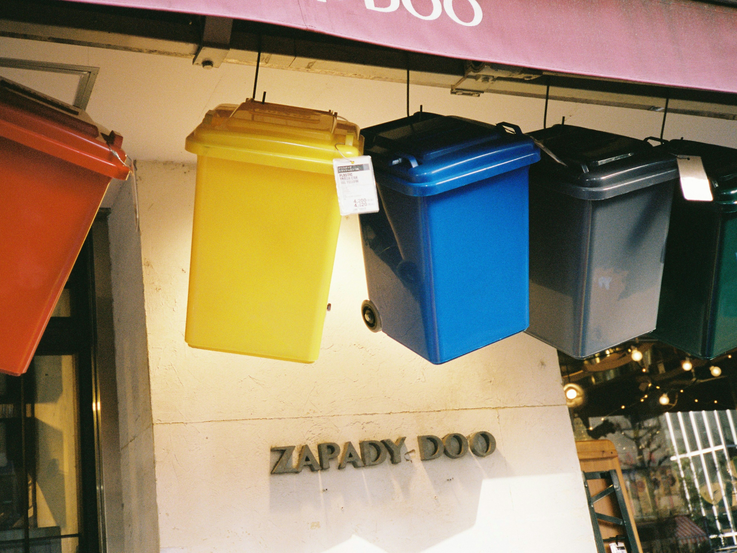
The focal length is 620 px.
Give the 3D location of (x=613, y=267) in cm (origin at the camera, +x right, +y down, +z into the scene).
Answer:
(74, -3, 188)

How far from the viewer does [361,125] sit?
2.65 meters

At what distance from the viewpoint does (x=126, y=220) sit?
278cm

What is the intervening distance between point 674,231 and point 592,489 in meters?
2.62

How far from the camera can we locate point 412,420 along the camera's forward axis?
8.84ft

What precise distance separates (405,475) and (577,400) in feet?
9.42

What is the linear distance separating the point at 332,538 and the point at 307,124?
65.0 inches

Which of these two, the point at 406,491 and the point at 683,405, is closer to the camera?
the point at 406,491

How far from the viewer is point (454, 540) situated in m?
2.61

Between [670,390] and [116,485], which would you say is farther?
[670,390]

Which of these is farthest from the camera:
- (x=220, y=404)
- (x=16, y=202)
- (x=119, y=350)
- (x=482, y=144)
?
(x=119, y=350)

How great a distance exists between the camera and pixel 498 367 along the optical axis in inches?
114

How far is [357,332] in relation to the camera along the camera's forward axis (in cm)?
270

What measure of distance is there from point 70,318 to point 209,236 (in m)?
2.06

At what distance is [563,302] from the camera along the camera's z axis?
192 cm

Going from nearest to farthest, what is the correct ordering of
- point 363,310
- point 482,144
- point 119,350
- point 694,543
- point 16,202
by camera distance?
point 16,202 < point 482,144 < point 363,310 < point 119,350 < point 694,543

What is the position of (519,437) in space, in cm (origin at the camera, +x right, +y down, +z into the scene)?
(69, 73, 284)

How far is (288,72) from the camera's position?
2048 millimetres

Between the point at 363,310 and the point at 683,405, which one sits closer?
the point at 363,310

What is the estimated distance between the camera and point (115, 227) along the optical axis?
305 cm

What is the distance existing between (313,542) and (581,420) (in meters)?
3.29

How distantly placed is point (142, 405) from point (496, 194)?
1635mm

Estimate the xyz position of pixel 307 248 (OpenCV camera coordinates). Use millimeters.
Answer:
(-156, -70, 1578)
